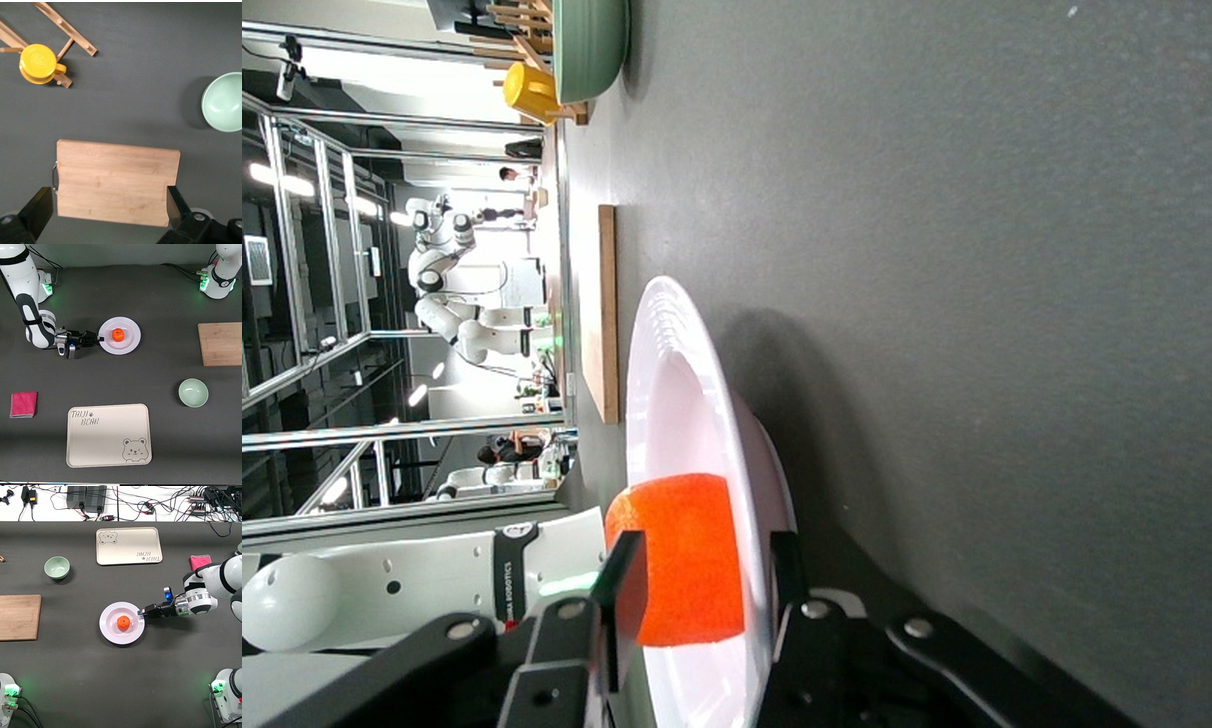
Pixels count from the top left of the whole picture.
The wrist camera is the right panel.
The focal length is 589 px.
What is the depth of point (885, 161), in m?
0.143
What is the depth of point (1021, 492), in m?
0.107
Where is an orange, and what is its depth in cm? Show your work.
Pixel: (689, 554)
Edge pixels: (661, 477), (687, 643)
Apparent span = sqrt((687 - 661)^2 + (643 - 477)^2) = 168 px
Actual span: about 6.0 cm
Depth = focal length * actual span / apparent span = 589 * 6.0 / 168 = 21.0 cm
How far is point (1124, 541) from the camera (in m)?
0.088
